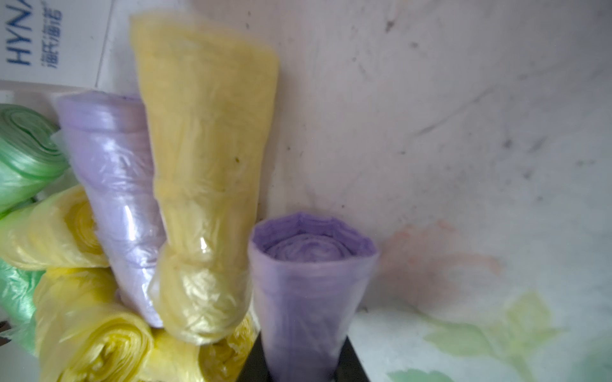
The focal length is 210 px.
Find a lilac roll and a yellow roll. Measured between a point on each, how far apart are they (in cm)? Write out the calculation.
Lilac roll: at (103, 121), depth ≈ 7.6 cm
Yellow roll: at (207, 74), depth ≈ 5.8 cm
Difference in the image plane ≈ 4.5 cm
Depth difference = 7.6 − 5.8 = 1.8 cm
Distance = √(difference in the image plane² + depth difference²) = √(4.5² + 1.8²) = 4.8 cm
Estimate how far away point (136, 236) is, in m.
0.090
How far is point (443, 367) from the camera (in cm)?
9.2
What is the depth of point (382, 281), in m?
0.088
